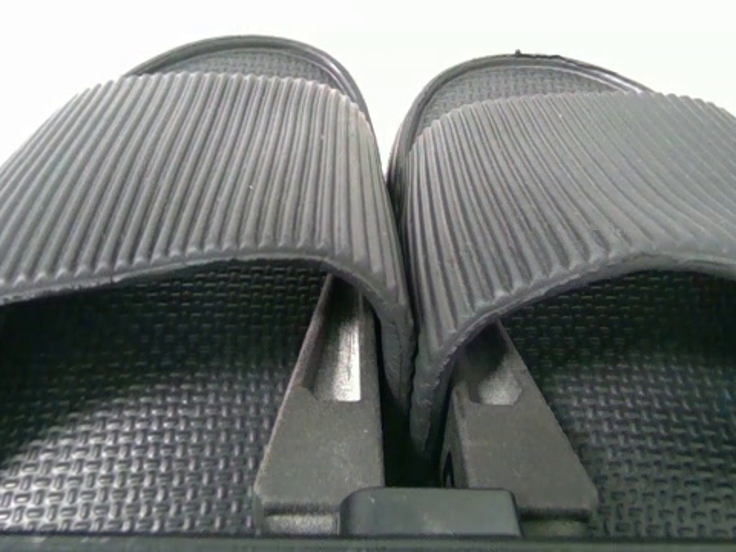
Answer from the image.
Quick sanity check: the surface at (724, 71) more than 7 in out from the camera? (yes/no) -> Yes.
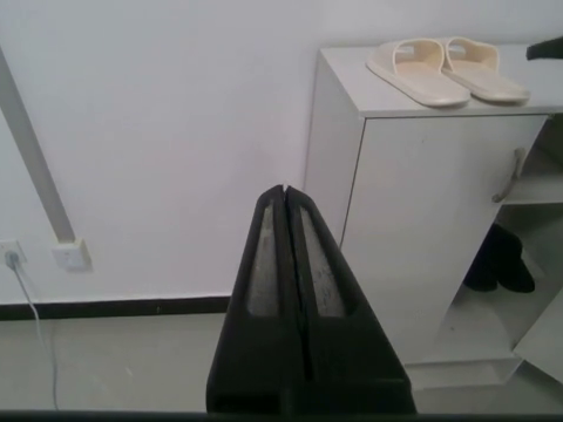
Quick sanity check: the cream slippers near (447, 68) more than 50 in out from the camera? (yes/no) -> No.
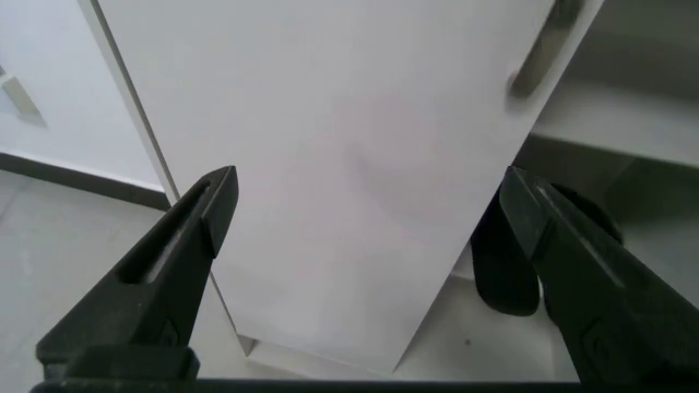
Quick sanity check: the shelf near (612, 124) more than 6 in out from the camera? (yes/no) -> Yes.
